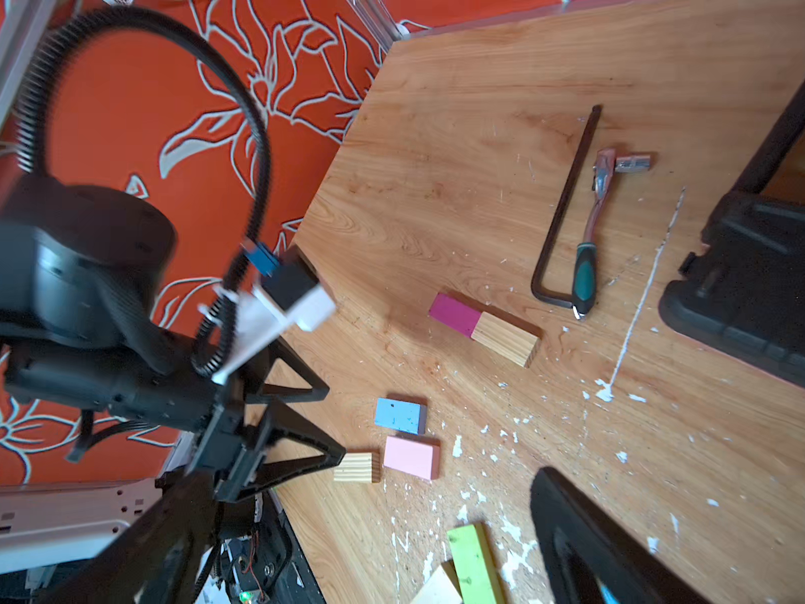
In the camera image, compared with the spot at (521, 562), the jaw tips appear higher.
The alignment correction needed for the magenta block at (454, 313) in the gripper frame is 8.6 centimeters right and 9.6 centimeters down.
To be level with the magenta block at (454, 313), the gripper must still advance 26.5 centimeters.
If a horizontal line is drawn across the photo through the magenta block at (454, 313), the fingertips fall below it.
